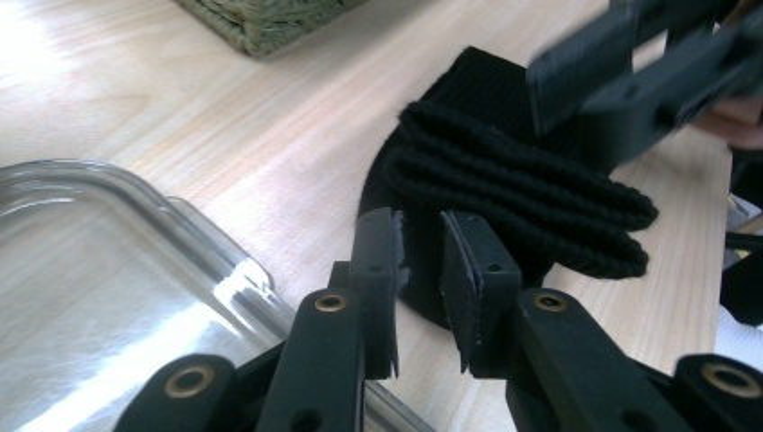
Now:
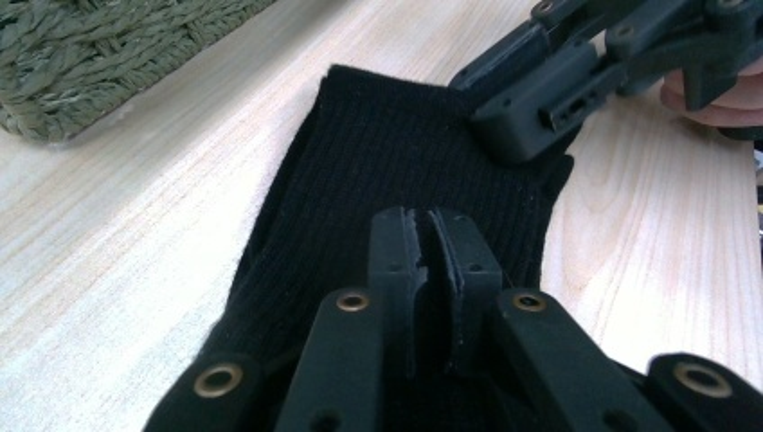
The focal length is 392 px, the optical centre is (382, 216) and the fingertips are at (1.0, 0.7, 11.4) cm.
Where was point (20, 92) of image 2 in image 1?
[263, 16]
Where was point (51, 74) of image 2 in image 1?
[277, 8]
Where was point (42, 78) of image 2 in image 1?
[274, 9]
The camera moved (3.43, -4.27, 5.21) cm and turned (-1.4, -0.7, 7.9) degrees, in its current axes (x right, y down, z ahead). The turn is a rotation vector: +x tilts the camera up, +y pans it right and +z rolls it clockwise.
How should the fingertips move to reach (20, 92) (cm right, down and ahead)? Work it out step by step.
In image 1: (263, 16)
Lens distortion: small
Without the rotation = (263, 16) rotated by (1.4, 0.7, -7.9) degrees = (240, 23)
Parallax in x = 240 - 20 = 220 px
Pixels from centre = 240 - 382 = -142 px
Depth = (focal length * move right - pixels from centre * move ahead) / parallax = (392 * 3.43 - (-142) * 5.21) / 220 = (1344.56 - (-739.82)) / 220 = 2084.38 / 220 = 9.5 cm
Right of the camera = (x - centre x) * depth / focal length = (20 - 382) * 9.5 / 392 = -8.8 cm
Down from the camera = (y - centre y) * depth / focal length = (92 - 216) * 9.5 / 392 = -3.0 cm
Offset = (right, down, depth) - fingertips = (-8.8, -3.0, 9.5) - (1.0, 0.7, 11.4) = (-9.8, -3.7, -1.9) cm
Would the fingertips close on that exact spot? no
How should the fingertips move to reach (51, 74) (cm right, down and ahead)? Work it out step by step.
In image 1: (277, 8)
Lens distortion: small
Without the rotation = (277, 8) rotated by (1.4, 0.7, -7.9) degrees = (252, 13)
Parallax in x = 252 - 51 = 201 px
Pixels from centre = 252 - 382 = -130 px
Depth = (focal length * move right - pixels from centre * move ahead) / parallax = (392 * 3.43 - (-130) * 5.21) / 201 = (1344.56 - (-677.3)) / 201 = 2021.86 / 201 = 10.1 cm
Right of the camera = (x - centre x) * depth / focal length = (51 - 382) * 10.1 / 392 = -8.5 cm
Down from the camera = (y - centre y) * depth / focal length = (74 - 216) * 10.1 / 392 = -3.7 cm
Offset = (right, down, depth) - fingertips = (-8.5, -3.7, 10.1) - (1.0, 0.7, 11.4) = (-9.5, -4.4, -1.3) cm
Would the fingertips close on that exact spot? no
